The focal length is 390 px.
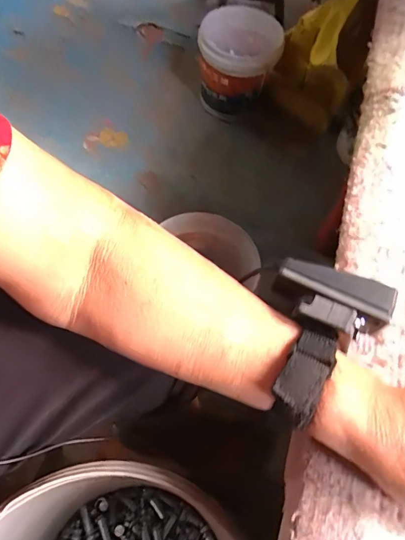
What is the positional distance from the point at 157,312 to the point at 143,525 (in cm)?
48.9

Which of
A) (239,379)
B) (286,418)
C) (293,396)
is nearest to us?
(293,396)

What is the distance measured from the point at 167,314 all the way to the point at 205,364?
38mm

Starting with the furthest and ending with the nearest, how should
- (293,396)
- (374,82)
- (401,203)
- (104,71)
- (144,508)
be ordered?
(104,71), (144,508), (374,82), (401,203), (293,396)

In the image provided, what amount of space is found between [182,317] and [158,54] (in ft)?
4.060

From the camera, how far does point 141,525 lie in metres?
0.563

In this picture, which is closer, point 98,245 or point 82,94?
point 98,245

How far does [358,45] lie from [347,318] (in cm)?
65.0

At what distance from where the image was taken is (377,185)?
0.356 m

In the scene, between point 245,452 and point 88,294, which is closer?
point 88,294

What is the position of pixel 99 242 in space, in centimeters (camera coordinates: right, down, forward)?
(-6.2, -1.7, 23.5)

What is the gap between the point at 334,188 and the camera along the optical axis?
101.0 cm

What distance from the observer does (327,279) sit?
23.1cm

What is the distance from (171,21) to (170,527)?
1.370 meters

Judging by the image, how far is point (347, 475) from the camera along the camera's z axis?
232mm

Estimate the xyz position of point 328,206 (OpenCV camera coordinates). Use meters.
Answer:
(0.333, -0.168, 1.035)

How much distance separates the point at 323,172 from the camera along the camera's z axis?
3.349 ft

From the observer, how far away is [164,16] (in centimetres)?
128.2

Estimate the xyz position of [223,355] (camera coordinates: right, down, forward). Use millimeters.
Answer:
(12, 50, 224)

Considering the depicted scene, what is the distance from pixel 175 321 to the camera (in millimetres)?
226

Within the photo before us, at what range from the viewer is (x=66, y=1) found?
1.225 metres

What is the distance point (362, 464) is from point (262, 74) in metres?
0.919

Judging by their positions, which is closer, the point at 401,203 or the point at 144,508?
the point at 401,203
